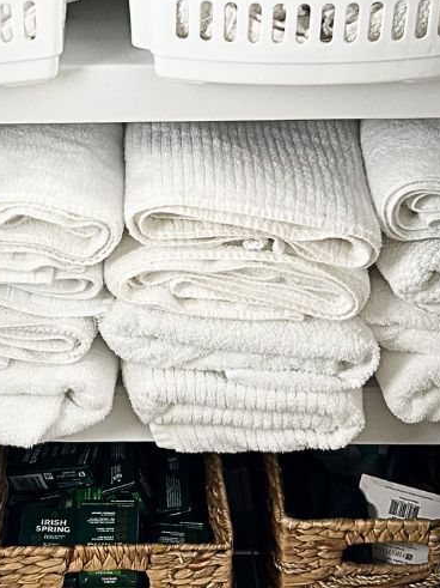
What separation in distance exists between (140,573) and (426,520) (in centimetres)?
28

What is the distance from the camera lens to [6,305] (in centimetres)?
111

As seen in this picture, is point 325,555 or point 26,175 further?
point 325,555

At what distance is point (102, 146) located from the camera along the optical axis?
1.13 meters

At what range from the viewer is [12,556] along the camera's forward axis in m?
1.21

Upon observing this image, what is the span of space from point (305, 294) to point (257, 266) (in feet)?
0.16

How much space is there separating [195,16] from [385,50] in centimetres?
15

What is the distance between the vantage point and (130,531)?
1.26m

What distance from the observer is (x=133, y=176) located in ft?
3.58

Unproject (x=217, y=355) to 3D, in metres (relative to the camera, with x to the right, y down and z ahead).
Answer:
(0.00, 0.05, 1.15)

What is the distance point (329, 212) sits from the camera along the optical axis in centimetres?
107

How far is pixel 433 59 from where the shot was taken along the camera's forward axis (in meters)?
1.01

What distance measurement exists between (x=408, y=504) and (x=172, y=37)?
57cm

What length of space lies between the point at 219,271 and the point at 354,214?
0.42 ft

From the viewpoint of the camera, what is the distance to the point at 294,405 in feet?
3.81

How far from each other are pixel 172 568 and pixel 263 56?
51 centimetres

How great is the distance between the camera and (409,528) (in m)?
1.24

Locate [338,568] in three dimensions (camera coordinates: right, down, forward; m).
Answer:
(0.11, 0.26, 1.25)

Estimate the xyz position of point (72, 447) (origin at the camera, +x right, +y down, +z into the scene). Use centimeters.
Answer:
(-16, 17, 140)
